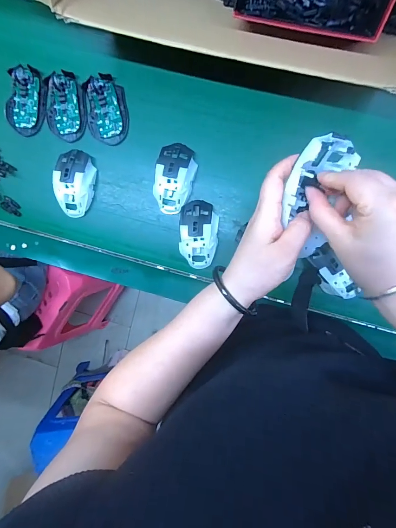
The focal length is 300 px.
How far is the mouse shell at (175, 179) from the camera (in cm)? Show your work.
Opposite edges: (181, 143), (166, 214)
True size ≈ 12.5 cm
Apparent size = √((181 − 166)² + (214 − 143)²) = 73 px
Depth = focal length × true size / apparent size = 300 × 12.5 / 73 = 51.4 cm
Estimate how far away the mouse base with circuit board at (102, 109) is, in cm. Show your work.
Opposite edges: (102, 73), (112, 146)
True size ≈ 13.0 cm
Apparent size = √((112 − 102)² + (146 − 73)²) = 74 px
Depth = focal length × true size / apparent size = 300 × 13.0 / 74 = 52.7 cm
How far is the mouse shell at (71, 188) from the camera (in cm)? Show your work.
Opposite edges: (79, 150), (69, 217)
True size ≈ 12.1 cm
Apparent size = √((79 − 69)² + (217 − 150)²) = 68 px
Depth = focal length × true size / apparent size = 300 × 12.1 / 68 = 53.4 cm
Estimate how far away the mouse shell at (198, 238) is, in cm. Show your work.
Opposite edges: (200, 199), (195, 269)
True size ≈ 12.1 cm
Apparent size = √((200 − 195)² + (269 − 199)²) = 70 px
Depth = focal length × true size / apparent size = 300 × 12.1 / 70 = 51.9 cm
